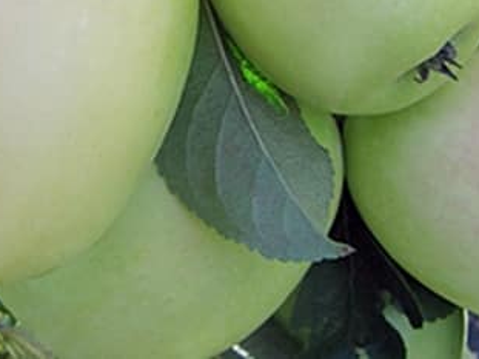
Q: What is the Euclidean distance between the leaf at pixel 248,159 and the surface at 293,222? Reply in plain English.
A: A straight line from the leaf at pixel 248,159 to the surface at 293,222 would be 1.9 cm long.
Q: Give the depth of the leaf at pixel 248,159 relative to the camera. Reply in plain English.
A: The depth of the leaf at pixel 248,159 is 44.4 cm.
Q: Estimate the real-world distance between the surface at 325,77 and the surface at 14,125. Reply in plain English.
A: Straight-line distance, the surface at 325,77 to the surface at 14,125: 7.6 cm.
Q: What depth would a depth sensor at the camera report for the surface at 325,77? Reply in plain English.
A: The distance between the lens and the surface at 325,77 is 42.2 cm.
